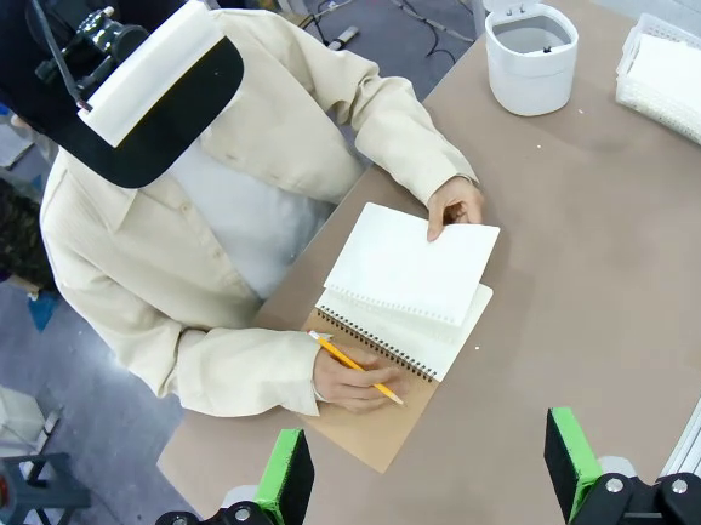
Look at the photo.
- width of the notebook at (389,269) in scene: 0.125m
- the notebook at (389,269) depth value: 0.583m
- the pencil at (328,346) → the white bin at (531,39) length: 0.572m
